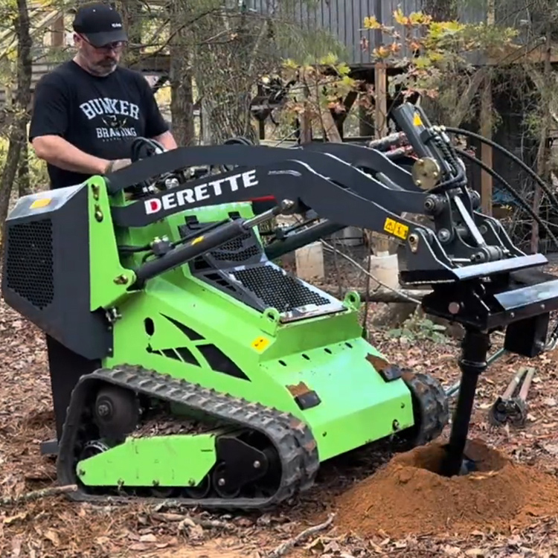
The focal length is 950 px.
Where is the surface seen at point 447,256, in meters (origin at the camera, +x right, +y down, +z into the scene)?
(0.61, -0.08, 3.44)

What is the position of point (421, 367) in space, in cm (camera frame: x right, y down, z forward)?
(99, 61, 661)

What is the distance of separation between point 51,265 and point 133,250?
41cm

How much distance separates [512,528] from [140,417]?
1613 millimetres

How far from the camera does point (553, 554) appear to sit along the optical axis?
341cm

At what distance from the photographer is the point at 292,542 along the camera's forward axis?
3.60 metres

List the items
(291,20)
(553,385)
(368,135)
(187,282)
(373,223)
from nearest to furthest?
(373,223) → (187,282) → (553,385) → (291,20) → (368,135)

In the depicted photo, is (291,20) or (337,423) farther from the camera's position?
(291,20)

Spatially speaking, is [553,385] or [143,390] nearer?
[143,390]

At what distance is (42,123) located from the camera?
4.64 meters

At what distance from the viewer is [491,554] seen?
3428mm

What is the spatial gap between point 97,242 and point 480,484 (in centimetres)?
193

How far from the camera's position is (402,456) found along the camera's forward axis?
13.6 feet

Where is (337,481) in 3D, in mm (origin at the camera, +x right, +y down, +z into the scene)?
(265, 919, 4316)

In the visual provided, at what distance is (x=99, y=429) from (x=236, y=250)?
103 centimetres

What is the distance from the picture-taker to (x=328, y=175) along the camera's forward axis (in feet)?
12.5

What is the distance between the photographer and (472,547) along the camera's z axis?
11.5 ft

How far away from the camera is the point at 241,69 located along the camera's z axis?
839 centimetres

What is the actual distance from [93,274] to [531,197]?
8.30 m

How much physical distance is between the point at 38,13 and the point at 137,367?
255 inches

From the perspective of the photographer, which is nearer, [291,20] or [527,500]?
[527,500]

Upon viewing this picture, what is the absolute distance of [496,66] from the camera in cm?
1105

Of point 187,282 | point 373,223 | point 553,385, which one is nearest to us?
point 373,223
